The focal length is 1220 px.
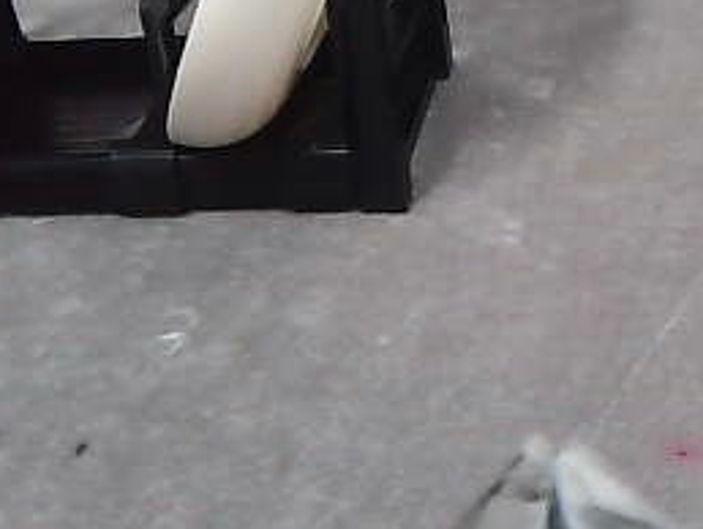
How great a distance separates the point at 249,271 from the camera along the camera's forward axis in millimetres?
402

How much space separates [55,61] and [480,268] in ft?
0.777

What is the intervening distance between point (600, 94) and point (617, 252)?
0.112m

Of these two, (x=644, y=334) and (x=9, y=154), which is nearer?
(x=644, y=334)

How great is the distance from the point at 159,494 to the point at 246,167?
139mm

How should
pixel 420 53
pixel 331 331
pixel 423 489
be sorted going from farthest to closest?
pixel 420 53 → pixel 331 331 → pixel 423 489

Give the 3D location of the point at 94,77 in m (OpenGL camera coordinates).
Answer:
(-0.104, 0.077, -0.531)

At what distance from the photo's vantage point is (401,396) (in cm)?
33.6

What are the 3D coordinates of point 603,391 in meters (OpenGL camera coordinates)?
(0.067, -0.034, -0.323)

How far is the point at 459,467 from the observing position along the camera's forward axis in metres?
0.309

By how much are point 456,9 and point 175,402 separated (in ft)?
0.910

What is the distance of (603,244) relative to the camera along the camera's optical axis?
0.382 meters

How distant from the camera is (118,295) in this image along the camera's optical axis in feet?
1.318

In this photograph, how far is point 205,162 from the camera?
429mm

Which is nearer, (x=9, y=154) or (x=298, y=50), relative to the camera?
(x=298, y=50)

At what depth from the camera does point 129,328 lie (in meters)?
0.386

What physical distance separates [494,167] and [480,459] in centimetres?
15.0

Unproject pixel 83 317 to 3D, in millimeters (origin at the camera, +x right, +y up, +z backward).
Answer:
(-80, -16, -394)

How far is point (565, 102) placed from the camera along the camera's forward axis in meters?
0.467

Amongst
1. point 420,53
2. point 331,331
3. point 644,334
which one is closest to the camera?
point 644,334

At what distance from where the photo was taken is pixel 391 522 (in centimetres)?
29.8

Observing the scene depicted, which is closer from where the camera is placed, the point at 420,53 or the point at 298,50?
the point at 298,50

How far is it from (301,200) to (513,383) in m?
0.125
